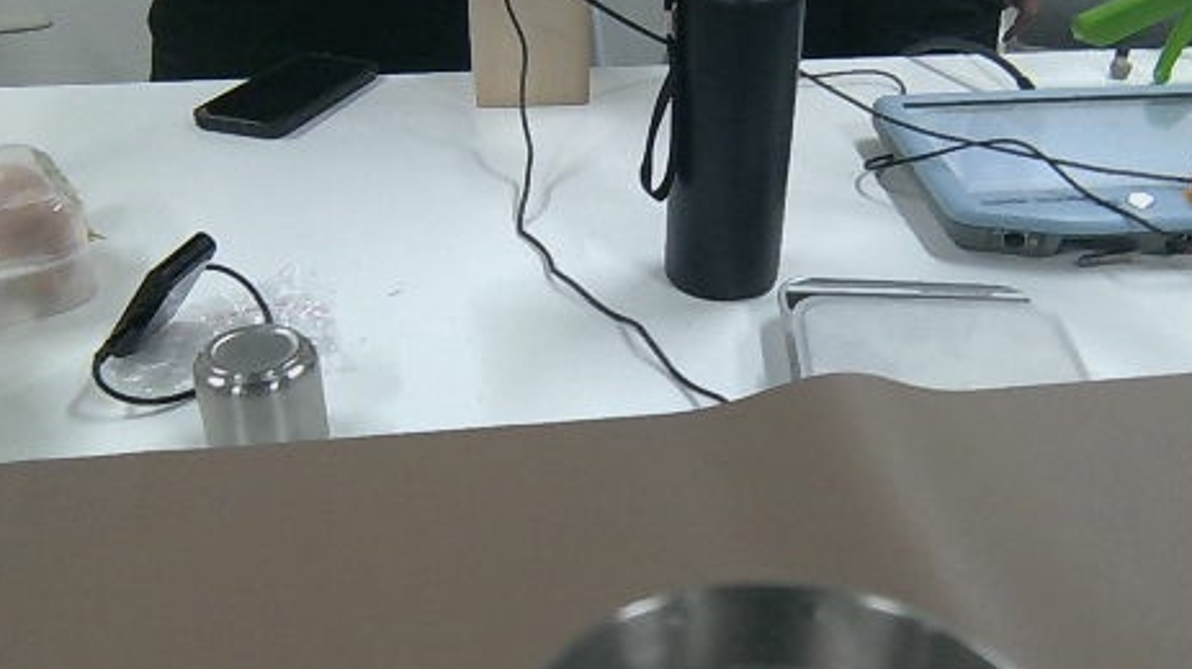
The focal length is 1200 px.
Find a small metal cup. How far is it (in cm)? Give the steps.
Location: (261, 392)
Edge pixels: (197, 392), (320, 377)
Size in pixels = √((320 − 197)² + (392 − 377)²) = 124 px
Real size ≈ 5.4 cm
Depth = focal length × real size / size in pixels = 1200 × 5.4 / 124 = 52.3 cm
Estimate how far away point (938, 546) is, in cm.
37.4
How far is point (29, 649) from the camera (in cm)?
33.1
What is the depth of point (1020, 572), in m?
0.367
